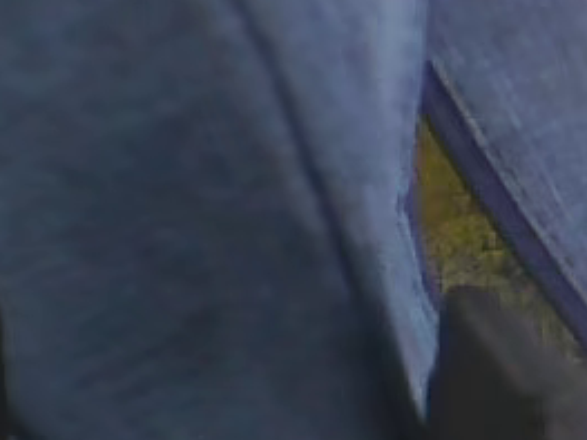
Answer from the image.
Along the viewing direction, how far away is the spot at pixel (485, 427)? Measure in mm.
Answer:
about 104 millimetres
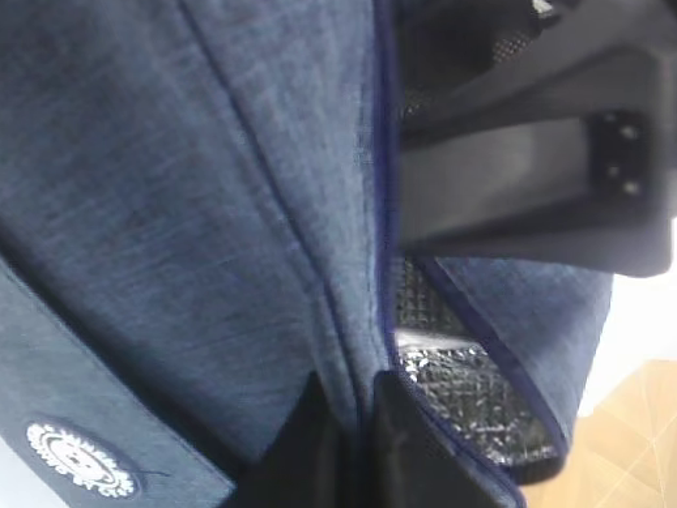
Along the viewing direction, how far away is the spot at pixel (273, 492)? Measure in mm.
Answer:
about 78 millimetres
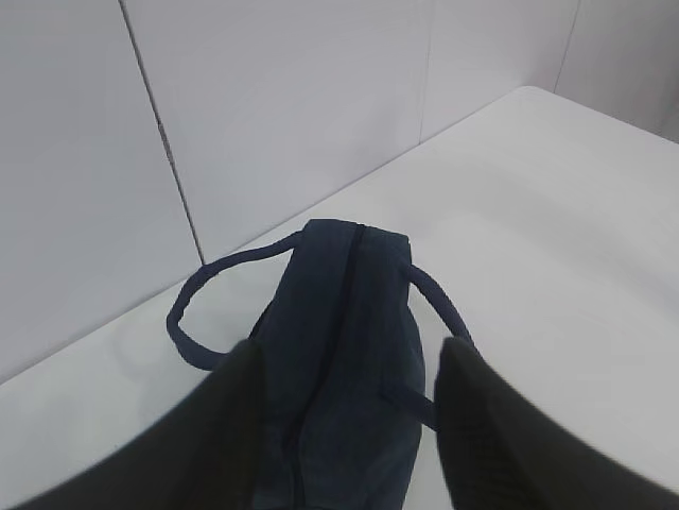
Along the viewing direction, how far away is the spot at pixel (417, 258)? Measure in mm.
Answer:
about 645 millimetres
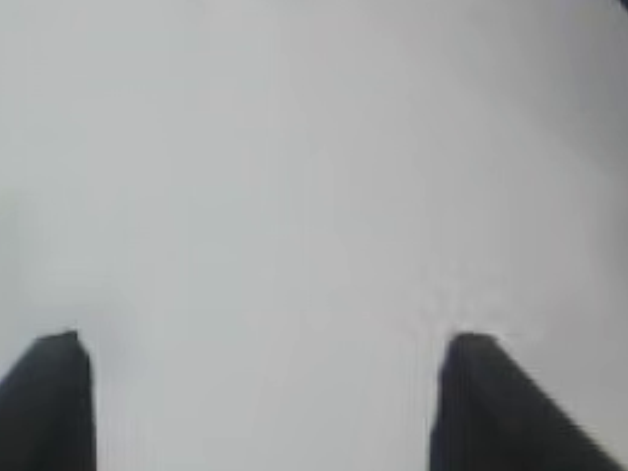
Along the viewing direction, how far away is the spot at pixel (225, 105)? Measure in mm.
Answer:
about 470 millimetres
